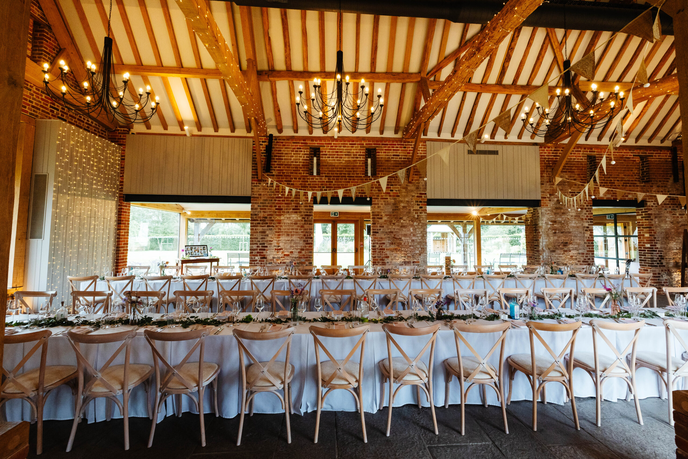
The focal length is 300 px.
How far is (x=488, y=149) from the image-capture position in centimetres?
912

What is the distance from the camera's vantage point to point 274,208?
343 inches

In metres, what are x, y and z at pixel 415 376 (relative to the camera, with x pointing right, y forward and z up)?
(0.66, 2.77, -1.34)

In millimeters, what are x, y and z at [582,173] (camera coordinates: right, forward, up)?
(7265, 9219, 1719)

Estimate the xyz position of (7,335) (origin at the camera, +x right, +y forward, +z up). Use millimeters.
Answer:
(-2580, 2318, -815)

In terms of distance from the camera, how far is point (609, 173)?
927 cm

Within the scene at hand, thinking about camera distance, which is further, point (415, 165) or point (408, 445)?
point (415, 165)

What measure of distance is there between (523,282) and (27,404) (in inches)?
300

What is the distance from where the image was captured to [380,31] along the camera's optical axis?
263 inches

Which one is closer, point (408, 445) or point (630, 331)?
point (408, 445)

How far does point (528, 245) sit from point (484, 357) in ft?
26.3

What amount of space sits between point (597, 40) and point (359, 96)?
18.0ft

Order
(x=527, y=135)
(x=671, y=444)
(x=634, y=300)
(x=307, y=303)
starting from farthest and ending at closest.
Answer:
(x=527, y=135) > (x=307, y=303) > (x=634, y=300) > (x=671, y=444)

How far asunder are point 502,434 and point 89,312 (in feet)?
16.7

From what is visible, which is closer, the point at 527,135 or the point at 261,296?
the point at 261,296

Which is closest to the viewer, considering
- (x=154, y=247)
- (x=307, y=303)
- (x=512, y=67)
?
(x=307, y=303)

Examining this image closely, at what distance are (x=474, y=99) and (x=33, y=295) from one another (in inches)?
385

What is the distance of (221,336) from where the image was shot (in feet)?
9.70

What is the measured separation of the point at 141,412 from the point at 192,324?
873 mm

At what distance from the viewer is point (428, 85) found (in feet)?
24.4

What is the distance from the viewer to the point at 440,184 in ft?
29.5

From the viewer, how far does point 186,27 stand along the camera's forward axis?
21.2 ft

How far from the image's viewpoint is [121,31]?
651 cm
